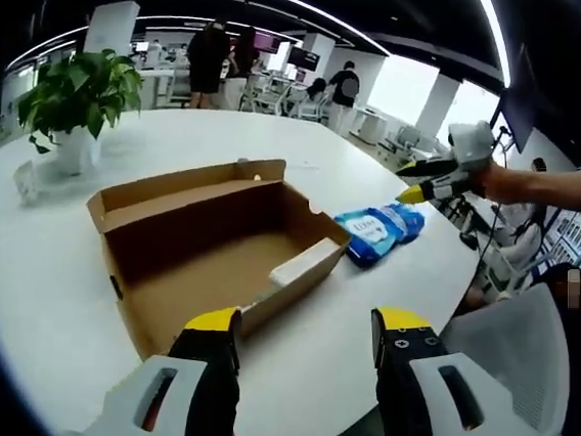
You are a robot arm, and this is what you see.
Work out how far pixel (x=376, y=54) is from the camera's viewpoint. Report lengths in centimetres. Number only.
443.6
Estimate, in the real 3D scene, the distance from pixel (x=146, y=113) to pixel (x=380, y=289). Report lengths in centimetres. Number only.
107.3
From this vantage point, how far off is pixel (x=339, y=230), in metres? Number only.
0.307
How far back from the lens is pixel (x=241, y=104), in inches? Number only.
106.6
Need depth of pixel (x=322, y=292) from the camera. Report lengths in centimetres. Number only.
31.4
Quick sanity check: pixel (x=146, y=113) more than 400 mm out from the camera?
yes
